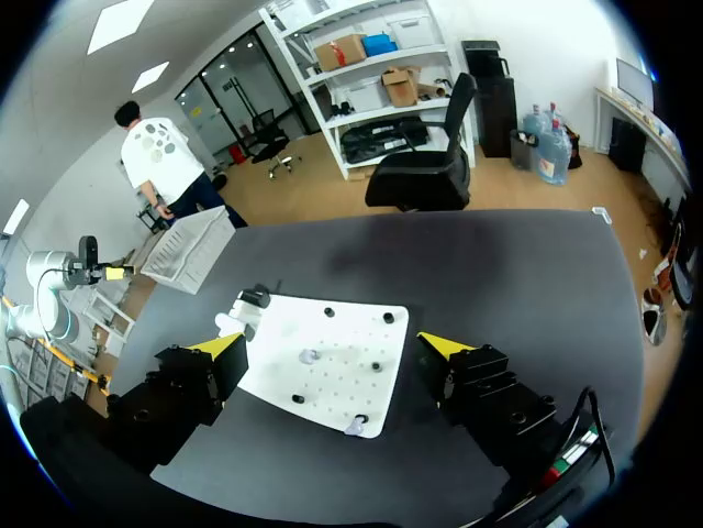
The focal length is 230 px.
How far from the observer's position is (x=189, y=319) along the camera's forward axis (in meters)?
0.430

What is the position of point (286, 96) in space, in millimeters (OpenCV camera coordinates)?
(-886, -2706, 3185)

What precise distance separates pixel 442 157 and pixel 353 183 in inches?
40.75

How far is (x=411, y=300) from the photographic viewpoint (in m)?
0.280

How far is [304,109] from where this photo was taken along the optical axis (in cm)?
332.4

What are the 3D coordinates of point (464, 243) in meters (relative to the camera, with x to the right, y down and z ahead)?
(0.181, -0.019, 0.301)

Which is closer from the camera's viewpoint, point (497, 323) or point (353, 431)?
point (353, 431)

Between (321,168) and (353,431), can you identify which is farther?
(321,168)

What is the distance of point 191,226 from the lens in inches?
26.71

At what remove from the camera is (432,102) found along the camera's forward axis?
129.4 centimetres

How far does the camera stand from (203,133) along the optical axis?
12.163 ft

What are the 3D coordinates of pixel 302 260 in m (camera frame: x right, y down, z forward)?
(-0.064, 0.006, 0.410)

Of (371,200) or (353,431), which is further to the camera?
(371,200)

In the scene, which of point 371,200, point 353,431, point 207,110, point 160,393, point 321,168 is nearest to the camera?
point 160,393

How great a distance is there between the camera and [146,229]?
292.8cm

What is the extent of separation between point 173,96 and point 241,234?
15.891ft

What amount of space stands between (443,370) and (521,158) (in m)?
2.041

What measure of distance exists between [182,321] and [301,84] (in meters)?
1.818

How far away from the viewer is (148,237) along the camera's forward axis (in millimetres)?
2991

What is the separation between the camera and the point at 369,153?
1.847 m

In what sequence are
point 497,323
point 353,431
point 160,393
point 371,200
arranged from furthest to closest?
point 371,200, point 497,323, point 353,431, point 160,393

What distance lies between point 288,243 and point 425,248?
26.6 cm

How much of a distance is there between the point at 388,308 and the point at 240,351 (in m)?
0.215
